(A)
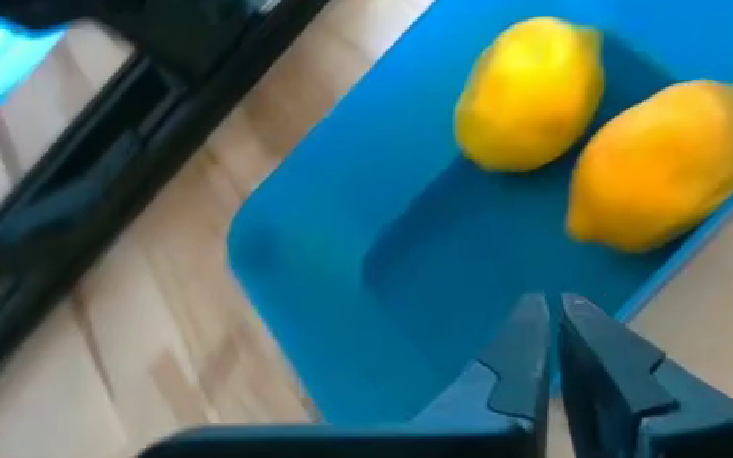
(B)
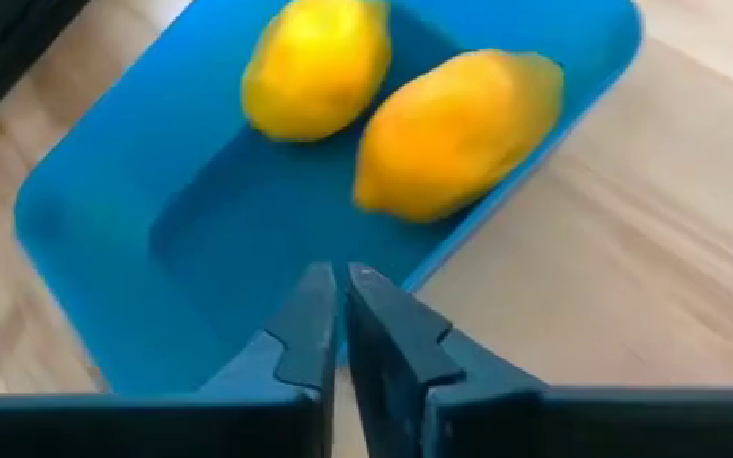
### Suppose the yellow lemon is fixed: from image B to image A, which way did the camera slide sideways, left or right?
left

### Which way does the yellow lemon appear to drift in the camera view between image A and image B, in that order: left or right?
left

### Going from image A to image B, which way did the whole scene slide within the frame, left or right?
left

